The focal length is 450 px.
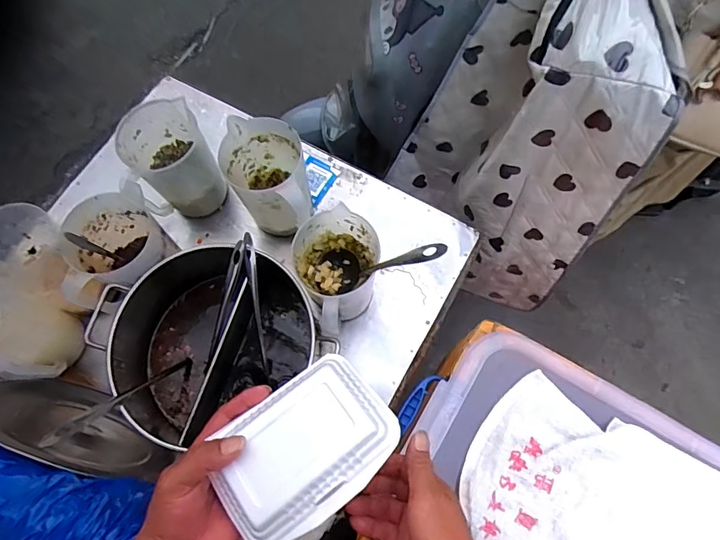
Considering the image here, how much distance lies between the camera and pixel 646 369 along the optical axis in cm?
145.5

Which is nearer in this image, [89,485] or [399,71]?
[89,485]

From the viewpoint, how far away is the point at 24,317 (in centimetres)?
71.1

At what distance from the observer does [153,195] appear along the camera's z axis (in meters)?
0.83

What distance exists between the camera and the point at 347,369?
432 mm

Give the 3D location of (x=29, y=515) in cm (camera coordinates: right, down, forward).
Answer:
(-33.4, 24.8, 46.0)

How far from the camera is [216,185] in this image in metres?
0.88

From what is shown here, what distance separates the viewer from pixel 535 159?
84.2 centimetres

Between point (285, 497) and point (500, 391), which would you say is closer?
point (285, 497)

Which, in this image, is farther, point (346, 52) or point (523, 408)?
point (346, 52)

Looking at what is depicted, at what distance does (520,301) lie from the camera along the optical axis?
1.22 meters

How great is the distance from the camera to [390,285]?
87.7cm

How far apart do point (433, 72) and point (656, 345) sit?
46.41 inches

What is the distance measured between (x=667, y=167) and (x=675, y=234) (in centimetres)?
72.0

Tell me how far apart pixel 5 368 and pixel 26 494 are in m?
0.33

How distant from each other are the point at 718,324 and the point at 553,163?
1158mm

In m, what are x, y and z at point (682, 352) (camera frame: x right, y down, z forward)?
(1.052, 0.269, 1.480)

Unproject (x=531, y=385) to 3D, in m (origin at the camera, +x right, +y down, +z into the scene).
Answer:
(0.245, 0.164, 0.649)

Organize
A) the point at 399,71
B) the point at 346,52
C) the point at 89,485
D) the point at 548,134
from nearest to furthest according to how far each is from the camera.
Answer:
1. the point at 89,485
2. the point at 548,134
3. the point at 399,71
4. the point at 346,52

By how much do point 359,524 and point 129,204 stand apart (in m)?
0.59

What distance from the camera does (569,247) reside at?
0.98m

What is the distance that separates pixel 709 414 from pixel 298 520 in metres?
1.55

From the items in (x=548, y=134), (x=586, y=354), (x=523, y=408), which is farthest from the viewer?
(x=586, y=354)
